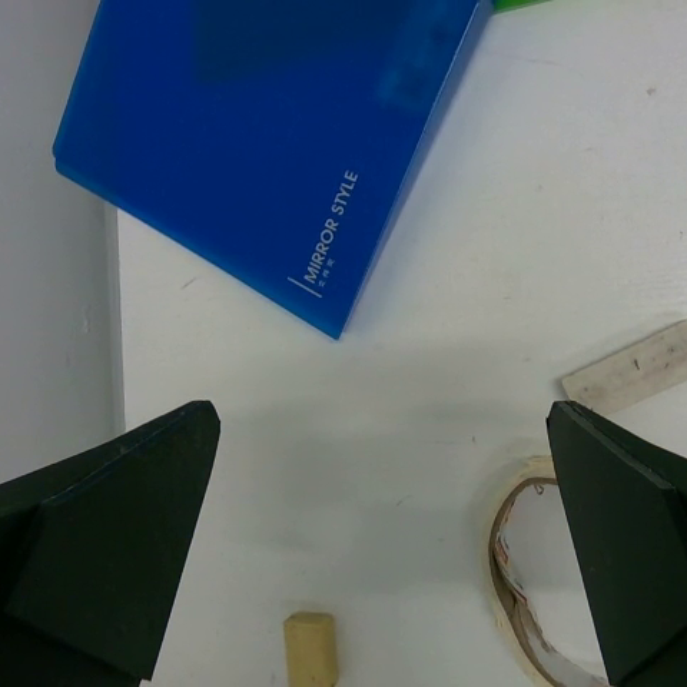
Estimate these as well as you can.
Which is nearer to bumping into the top border of the picture: the blue folder or the beige tape roll?
the blue folder
Camera's-eye view: which sideways move, left or right, would risk hitting the beige tape roll?
right
Which direction, right or left in the image, do you nudge the blue folder to move it nearer the beige tape roll?
right
